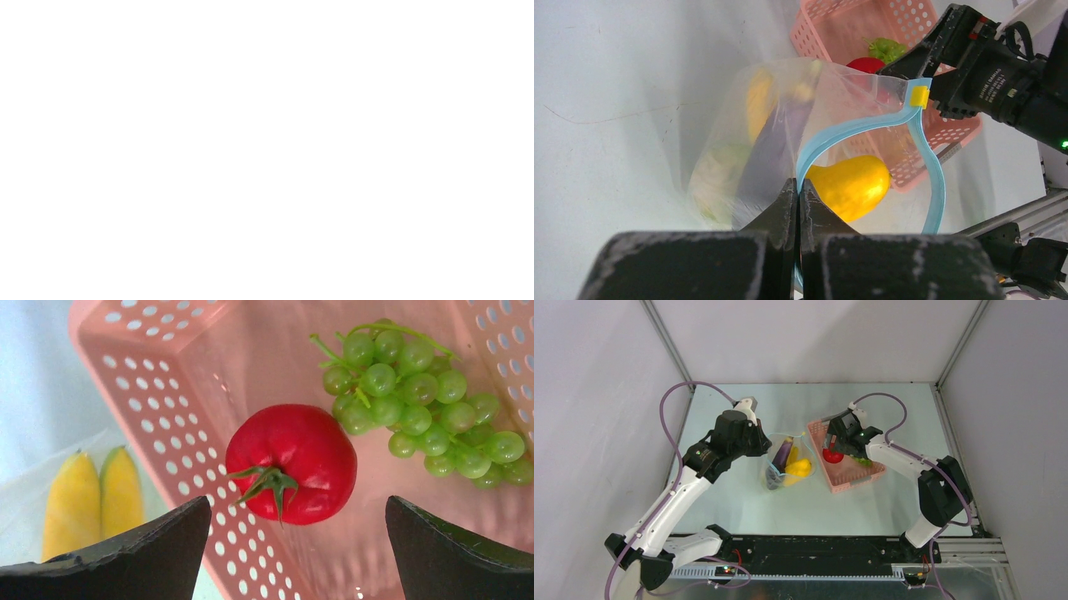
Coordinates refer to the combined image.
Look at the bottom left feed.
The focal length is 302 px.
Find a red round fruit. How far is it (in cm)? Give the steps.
Pixel: (290, 462)
Edge pixels: (261, 410), (325, 519)
Size in pixels = sqrt((325 - 261)^2 + (519 - 410)^2) = 126 px
Actual size: about 7.6 cm
Distance from the camera = focal length * actual size / size in pixels = 302 * 7.6 / 126 = 18.2 cm
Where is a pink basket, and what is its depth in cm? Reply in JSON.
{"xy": [161, 425], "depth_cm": 19.6}
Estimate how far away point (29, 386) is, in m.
0.29
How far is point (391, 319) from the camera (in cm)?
19.8
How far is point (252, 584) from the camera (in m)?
0.20
